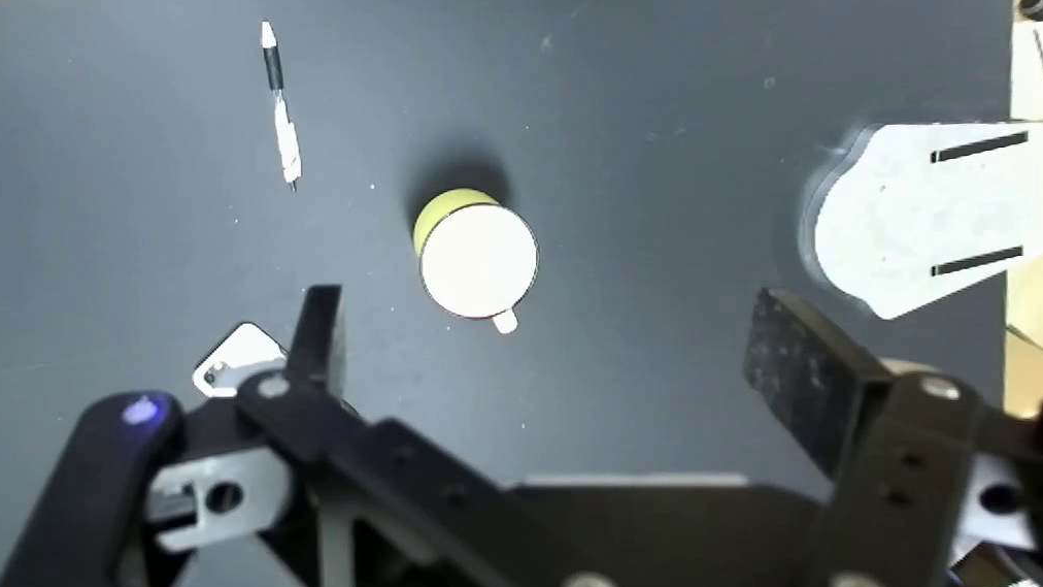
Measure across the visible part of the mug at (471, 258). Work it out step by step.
True size ≈ 9.6 cm
Opposite edges: (451, 312), (494, 199)
Apparent size = √((494 − 451)² + (312 − 199)²) = 121 px
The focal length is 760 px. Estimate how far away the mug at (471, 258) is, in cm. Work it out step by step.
Depth = focal length × true size ÷ apparent size = 760 × 9.6 ÷ 121 = 60.3 cm
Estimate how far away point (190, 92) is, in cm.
61.9
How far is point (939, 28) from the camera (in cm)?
68.3
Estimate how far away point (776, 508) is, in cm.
9.2
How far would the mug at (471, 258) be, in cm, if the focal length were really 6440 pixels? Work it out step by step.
Depth = focal length × true size ÷ apparent size = 6440 × 9.6 ÷ 121 = 510.9 cm
